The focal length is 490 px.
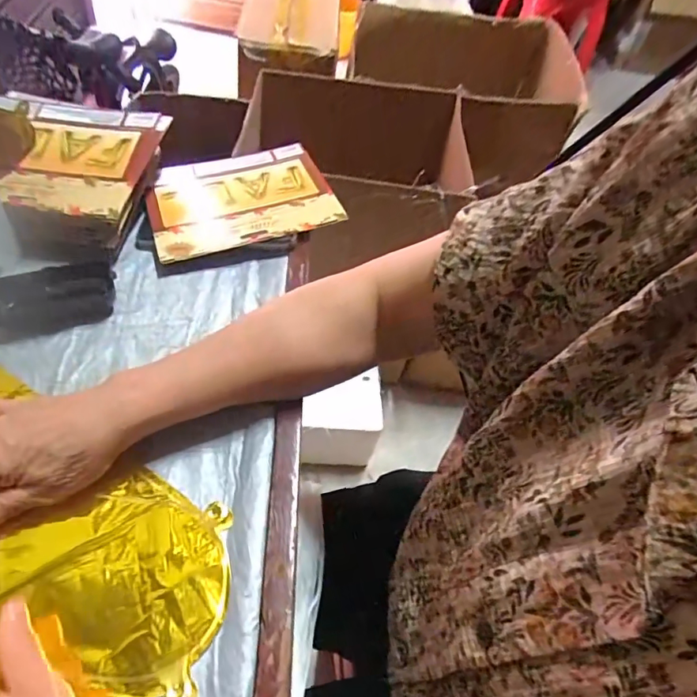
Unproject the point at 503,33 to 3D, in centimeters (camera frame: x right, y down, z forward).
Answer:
(42.6, -90.2, 166.6)

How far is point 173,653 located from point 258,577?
68 mm

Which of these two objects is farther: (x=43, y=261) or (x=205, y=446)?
(x=43, y=261)

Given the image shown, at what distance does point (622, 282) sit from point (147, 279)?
0.388m

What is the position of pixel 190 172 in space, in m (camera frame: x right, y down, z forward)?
(-0.185, -0.197, 0.570)

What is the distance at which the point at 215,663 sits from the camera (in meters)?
0.267

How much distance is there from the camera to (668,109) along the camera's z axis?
25.9 centimetres

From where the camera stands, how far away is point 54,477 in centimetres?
29.8

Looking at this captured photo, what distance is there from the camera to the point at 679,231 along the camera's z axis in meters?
0.250

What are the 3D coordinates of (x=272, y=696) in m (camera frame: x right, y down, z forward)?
(-0.043, 0.197, 0.254)

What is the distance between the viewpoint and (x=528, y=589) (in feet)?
0.811

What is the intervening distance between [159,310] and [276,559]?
0.258 meters

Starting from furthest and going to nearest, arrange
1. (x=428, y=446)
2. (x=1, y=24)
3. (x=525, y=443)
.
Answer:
(x=428, y=446) > (x=1, y=24) > (x=525, y=443)

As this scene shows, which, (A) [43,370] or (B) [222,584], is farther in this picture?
(A) [43,370]

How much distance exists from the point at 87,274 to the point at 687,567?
465 mm

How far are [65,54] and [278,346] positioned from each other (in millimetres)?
1140

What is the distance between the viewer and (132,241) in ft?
1.656

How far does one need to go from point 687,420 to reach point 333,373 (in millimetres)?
228

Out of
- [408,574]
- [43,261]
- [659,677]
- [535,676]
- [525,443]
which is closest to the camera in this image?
[659,677]

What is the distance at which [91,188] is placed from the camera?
0.468m

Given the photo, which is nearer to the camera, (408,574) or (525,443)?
(525,443)

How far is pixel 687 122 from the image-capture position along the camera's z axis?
9.98 inches

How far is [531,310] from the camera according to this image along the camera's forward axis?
31.3 cm
